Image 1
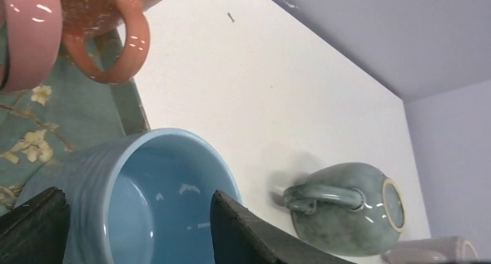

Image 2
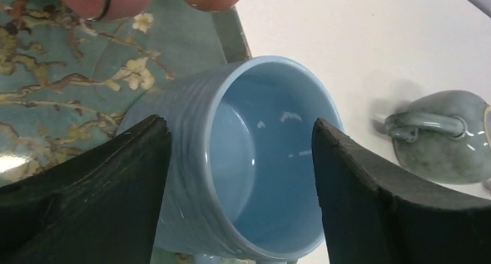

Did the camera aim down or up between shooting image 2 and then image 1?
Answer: Up
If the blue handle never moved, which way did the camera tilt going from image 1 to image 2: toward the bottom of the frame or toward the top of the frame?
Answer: Toward the bottom of the frame
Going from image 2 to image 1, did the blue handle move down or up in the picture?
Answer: Down
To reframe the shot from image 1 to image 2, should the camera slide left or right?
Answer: Left
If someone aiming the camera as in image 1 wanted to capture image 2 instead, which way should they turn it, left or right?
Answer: Left
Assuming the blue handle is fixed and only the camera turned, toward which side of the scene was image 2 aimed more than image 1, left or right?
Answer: Left
